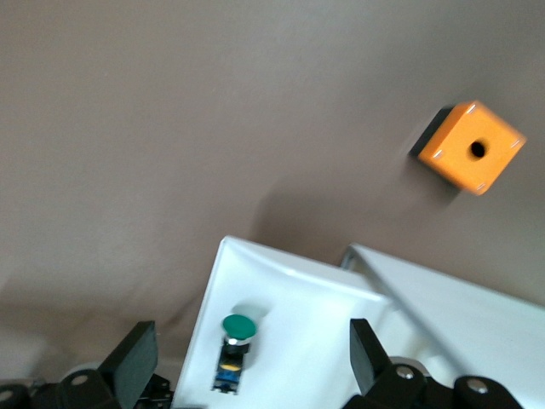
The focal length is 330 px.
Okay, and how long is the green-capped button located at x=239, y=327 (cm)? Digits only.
3.6
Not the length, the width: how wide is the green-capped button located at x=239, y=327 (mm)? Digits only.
24
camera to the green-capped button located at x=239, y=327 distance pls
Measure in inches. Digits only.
13.3
